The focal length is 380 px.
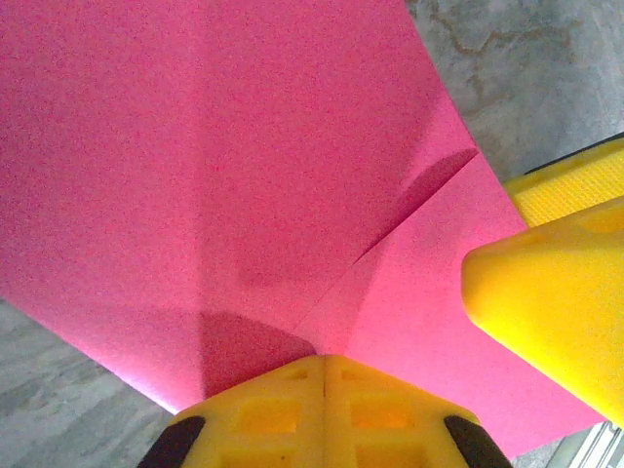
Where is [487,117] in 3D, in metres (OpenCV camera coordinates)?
(0.051, -0.035, 0.113)

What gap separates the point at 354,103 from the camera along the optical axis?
82 millimetres

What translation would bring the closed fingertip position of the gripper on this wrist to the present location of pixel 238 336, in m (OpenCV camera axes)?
(-0.017, -0.014, -0.016)

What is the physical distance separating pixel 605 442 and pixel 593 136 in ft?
0.705

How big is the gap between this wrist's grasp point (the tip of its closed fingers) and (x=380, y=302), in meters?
0.023

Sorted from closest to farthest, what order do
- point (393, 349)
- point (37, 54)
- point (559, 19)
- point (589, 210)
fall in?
point (37, 54) < point (589, 210) < point (393, 349) < point (559, 19)

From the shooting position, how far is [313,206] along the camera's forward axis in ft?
0.267

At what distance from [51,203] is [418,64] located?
3.16 inches

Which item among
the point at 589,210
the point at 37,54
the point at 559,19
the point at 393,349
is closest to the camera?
the point at 37,54

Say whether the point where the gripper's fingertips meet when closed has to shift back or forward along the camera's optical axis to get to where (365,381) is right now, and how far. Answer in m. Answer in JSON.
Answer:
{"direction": "back", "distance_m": 0.017}

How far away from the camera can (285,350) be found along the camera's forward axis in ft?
0.277

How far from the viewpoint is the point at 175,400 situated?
0.239 ft

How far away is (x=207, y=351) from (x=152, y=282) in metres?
0.018

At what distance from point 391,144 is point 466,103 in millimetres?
34

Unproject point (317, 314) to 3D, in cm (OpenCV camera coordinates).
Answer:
(0.0, 1.8, 8.7)

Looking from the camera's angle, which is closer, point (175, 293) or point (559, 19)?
point (175, 293)

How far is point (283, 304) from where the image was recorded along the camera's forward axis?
0.082 metres

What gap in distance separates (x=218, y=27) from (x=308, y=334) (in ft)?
0.210

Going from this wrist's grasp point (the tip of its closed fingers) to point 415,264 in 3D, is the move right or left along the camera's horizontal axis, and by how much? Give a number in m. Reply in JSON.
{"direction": "right", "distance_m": 0.025}

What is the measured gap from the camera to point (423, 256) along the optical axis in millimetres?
102

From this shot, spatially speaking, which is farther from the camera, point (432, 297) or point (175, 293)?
point (432, 297)

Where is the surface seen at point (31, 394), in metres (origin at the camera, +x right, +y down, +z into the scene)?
(-0.046, 0.026, 0.061)

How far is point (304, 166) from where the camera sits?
0.078 meters

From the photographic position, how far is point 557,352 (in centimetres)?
6.6

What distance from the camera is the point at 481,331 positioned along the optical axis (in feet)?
0.371

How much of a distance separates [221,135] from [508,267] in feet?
0.191
